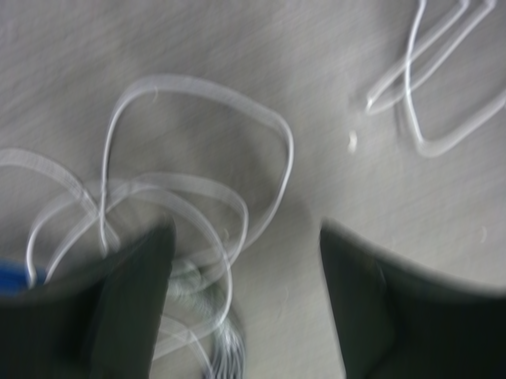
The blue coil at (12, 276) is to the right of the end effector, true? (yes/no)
No
